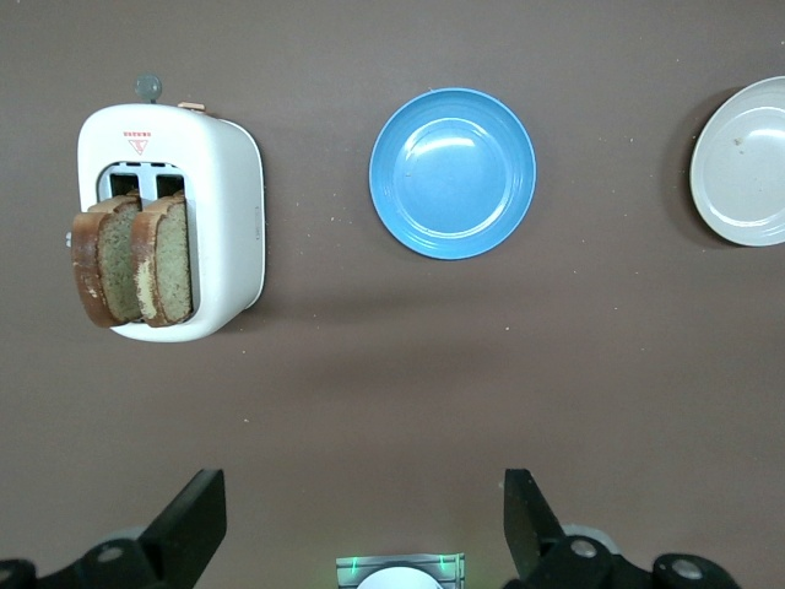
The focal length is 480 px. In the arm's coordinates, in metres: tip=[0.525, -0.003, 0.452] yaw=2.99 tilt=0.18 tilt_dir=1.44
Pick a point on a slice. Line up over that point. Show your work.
Slice: pixel (102, 230)
Going straight down, the gripper lands at: (386, 254)
Error right in the picture ≈ -0.222 m
Error up in the picture ≈ 0.064 m
Picture right, in the arm's axes = (cos(yaw), sin(yaw)) = (cos(2.99), sin(2.99)) = (-0.989, 0.151)
Picture up, in the arm's axes = (-sin(yaw), cos(yaw)) = (-0.151, -0.989)
Move = error right * picture right + error up * picture up = -0.222 * (-0.989, 0.151) + 0.064 * (-0.151, -0.989) = (0.210, -0.097) m
Goal = tip + move = (0.525, -0.003) + (0.210, -0.097) = (0.735, -0.100) m
Distance to move = sqrt(0.210^2 + (-0.097)^2) = 0.231 m
Lined up already (within 0.02 m)? 0.231 >= 0.02, so no
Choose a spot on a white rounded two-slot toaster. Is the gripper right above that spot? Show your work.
White rounded two-slot toaster: pixel (156, 150)
Going straight down, the gripper lands at: (386, 254)
Error right in the picture ≈ -0.199 m
Error up in the picture ≈ 0.126 m
Picture right, in the arm's axes = (cos(yaw), sin(yaw)) = (cos(2.99), sin(2.99)) = (-0.989, 0.151)
Picture up, in the arm's axes = (-sin(yaw), cos(yaw)) = (-0.151, -0.989)
Move = error right * picture right + error up * picture up = -0.199 * (-0.989, 0.151) + 0.126 * (-0.151, -0.989) = (0.178, -0.155) m
Goal = tip + move = (0.525, -0.003) + (0.178, -0.155) = (0.703, -0.158) m
Distance to move = sqrt(0.178^2 + (-0.155)^2) = 0.236 m
Lined up (within 0.02 m)? 0.236 >= 0.02, so no
